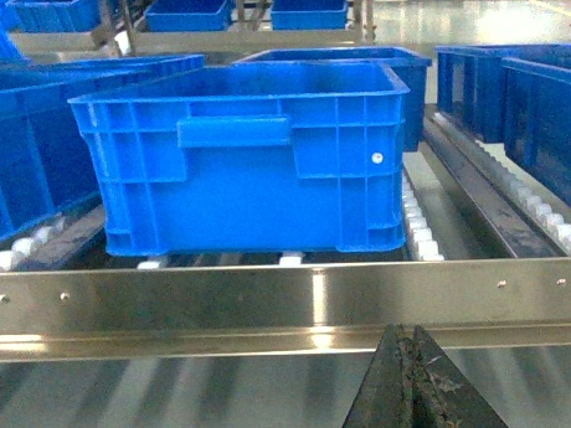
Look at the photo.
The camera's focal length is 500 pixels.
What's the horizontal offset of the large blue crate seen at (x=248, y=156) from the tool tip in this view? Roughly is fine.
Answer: left by 11 cm
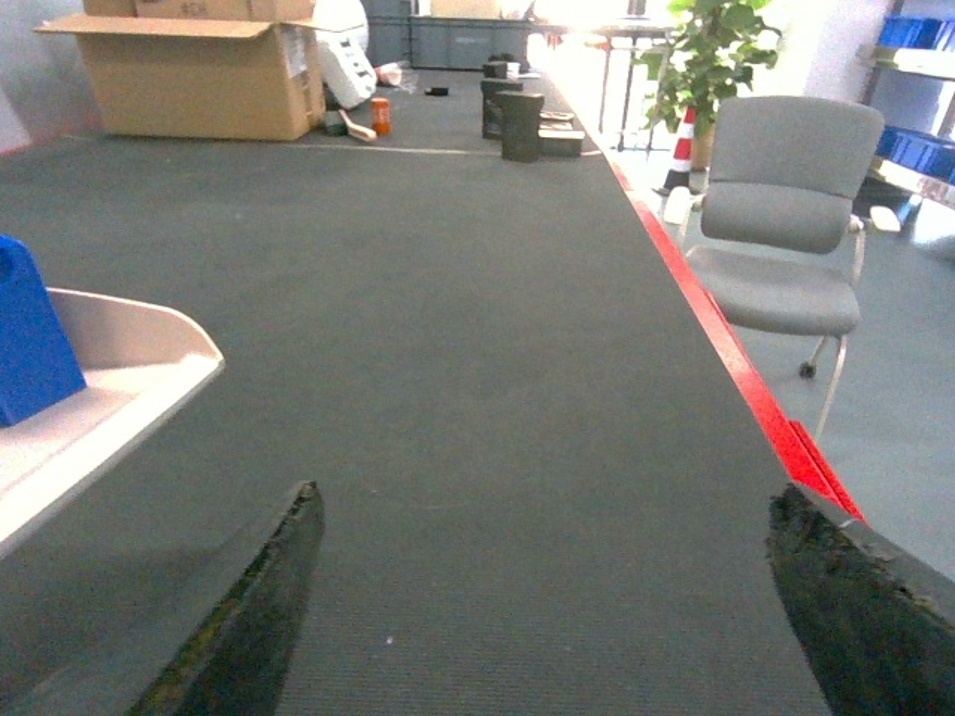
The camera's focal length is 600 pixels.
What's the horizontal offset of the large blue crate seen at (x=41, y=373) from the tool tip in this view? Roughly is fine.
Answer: left by 23 cm
